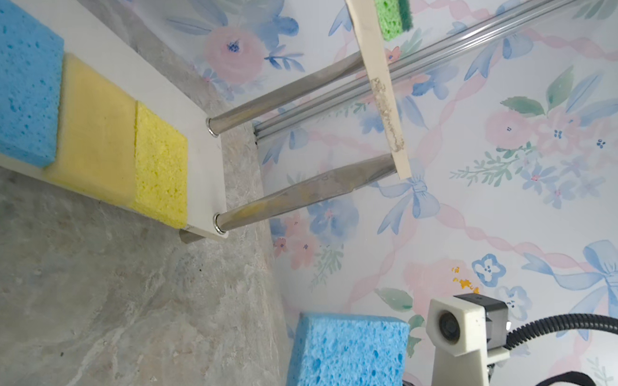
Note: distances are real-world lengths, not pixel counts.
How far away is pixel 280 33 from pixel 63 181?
529mm

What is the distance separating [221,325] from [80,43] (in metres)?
0.389

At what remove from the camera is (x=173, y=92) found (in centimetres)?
48.0

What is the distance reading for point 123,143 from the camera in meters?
0.336

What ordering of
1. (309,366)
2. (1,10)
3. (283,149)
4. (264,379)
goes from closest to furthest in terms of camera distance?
(309,366) < (1,10) < (264,379) < (283,149)

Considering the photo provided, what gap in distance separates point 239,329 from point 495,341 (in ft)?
1.462

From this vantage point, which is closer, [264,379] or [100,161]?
[100,161]

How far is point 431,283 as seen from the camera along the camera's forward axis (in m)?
0.676

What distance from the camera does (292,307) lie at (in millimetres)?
786

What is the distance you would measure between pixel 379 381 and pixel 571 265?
0.625 metres

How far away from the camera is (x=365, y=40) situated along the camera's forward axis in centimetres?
21.3

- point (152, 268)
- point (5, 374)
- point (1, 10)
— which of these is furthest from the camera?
point (152, 268)

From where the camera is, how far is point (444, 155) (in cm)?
74.8

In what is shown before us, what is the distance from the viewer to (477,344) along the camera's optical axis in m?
0.192

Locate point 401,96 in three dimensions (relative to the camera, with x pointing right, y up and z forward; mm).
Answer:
(238, 225, 830)

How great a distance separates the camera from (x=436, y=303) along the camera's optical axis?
0.216 meters

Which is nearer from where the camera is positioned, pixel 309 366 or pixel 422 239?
pixel 309 366

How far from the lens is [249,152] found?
0.811m

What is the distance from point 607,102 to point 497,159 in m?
0.222

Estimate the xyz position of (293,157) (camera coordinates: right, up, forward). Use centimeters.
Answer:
(-4.3, 8.7, 90.7)

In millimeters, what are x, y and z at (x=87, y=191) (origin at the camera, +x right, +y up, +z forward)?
(-201, -1, 298)

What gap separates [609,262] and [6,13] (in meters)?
0.890

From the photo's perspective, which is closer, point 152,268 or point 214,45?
point 152,268
